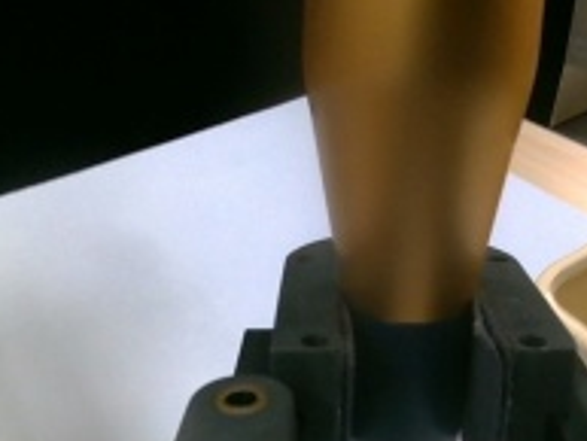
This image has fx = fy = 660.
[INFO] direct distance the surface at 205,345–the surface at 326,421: 28.0cm
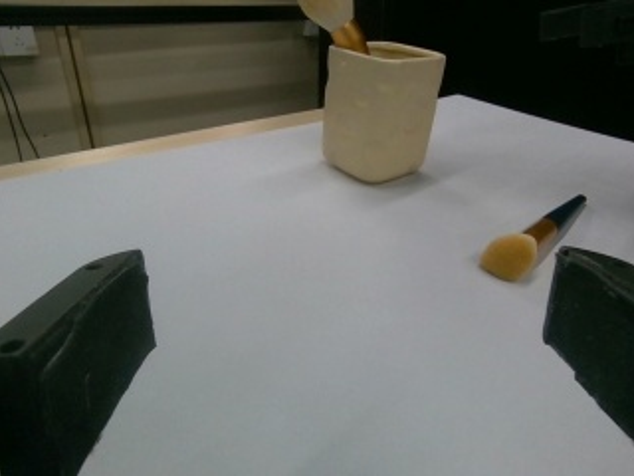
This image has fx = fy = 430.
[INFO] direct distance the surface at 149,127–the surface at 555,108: 124.8cm
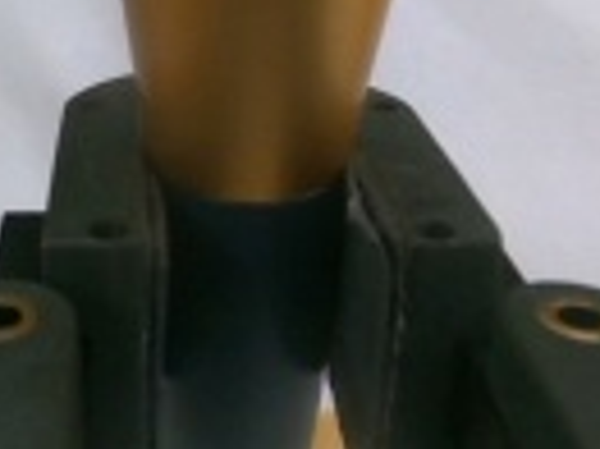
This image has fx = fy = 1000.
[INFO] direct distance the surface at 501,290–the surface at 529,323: 0.5cm
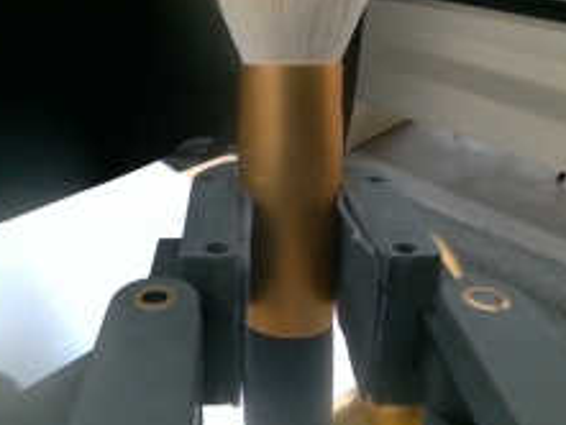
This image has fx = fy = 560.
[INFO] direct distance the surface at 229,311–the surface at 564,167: 148.7cm
